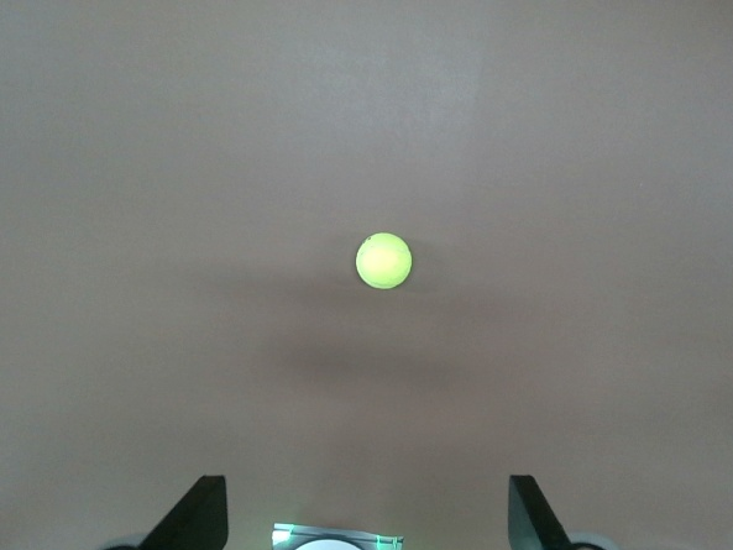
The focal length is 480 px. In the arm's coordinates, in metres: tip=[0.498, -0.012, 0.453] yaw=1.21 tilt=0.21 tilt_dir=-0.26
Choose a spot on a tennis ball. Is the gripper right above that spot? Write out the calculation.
Tennis ball: at (383, 253)
Where the gripper would land: (381, 252)
Error right in the picture ≈ 0.002 m
Error up in the picture ≈ -0.002 m
Picture right, in the arm's axes = (cos(yaw), sin(yaw)) = (cos(1.21), sin(1.21)) = (0.353, 0.936)
Picture up, in the arm's axes = (-sin(yaw), cos(yaw)) = (-0.936, 0.353)
Move = error right · picture right + error up · picture up = 0.002 · (0.353, 0.936) + (-0.002) · (-0.936, 0.353) = (0.003, 0.001) m
Goal = tip + move = (0.498, -0.012) + (0.003, 0.001) = (0.501, -0.011) m
Distance to move = √(0.003² + 0.001²) = 0.003 m
Lined up (within 0.02 m)? 0.003 < 0.02, so yes
